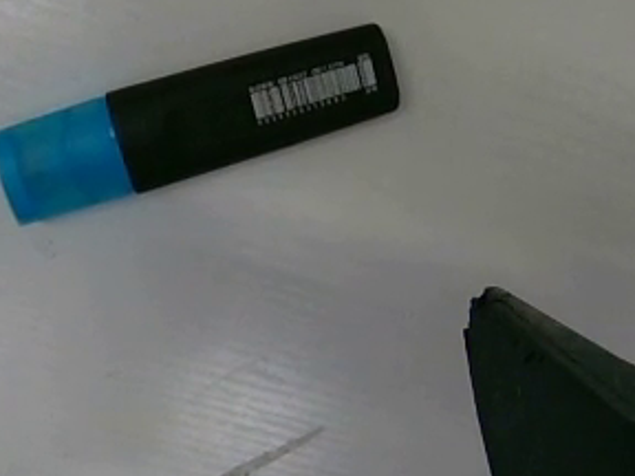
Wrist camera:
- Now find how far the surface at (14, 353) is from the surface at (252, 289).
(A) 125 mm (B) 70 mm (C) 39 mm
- (B) 70 mm
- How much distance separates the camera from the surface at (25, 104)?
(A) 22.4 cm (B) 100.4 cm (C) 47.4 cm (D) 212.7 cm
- (A) 22.4 cm
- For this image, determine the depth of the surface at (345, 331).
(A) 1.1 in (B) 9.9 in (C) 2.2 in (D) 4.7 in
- (B) 9.9 in
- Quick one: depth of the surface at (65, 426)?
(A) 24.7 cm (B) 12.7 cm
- (A) 24.7 cm
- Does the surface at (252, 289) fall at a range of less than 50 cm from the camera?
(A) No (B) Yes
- (B) Yes
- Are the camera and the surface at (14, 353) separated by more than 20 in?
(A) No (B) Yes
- (A) No
